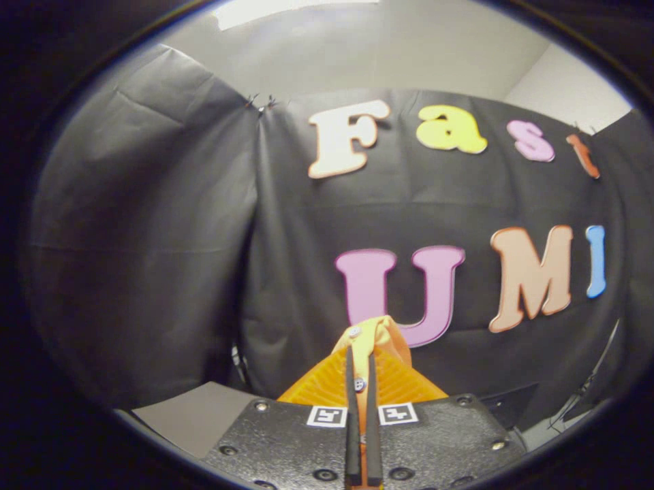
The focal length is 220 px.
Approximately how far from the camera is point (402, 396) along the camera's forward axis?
6.9 centimetres

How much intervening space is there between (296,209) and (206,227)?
0.244 meters

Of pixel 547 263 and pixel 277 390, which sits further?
pixel 277 390

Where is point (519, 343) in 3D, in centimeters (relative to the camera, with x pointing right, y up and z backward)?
(50.1, -30.3, -36.8)

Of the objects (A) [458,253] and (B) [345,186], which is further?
(B) [345,186]

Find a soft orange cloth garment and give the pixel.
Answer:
(368,340)

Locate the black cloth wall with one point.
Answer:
(146, 238)

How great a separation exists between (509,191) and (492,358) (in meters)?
0.526

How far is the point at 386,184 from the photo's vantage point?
1.713 feet

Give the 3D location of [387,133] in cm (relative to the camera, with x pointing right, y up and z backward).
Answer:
(15.7, 36.9, -54.3)

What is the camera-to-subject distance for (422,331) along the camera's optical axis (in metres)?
0.456

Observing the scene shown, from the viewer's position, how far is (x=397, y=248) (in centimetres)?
49.7

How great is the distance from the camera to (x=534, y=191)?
0.404 meters

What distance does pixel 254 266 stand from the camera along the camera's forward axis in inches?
22.64

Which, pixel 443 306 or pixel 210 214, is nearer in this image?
pixel 443 306

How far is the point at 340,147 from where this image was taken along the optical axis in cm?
56.6

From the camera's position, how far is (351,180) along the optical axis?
1.798 feet

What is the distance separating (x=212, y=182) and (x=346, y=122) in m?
0.429

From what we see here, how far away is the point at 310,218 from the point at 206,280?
1.051 feet
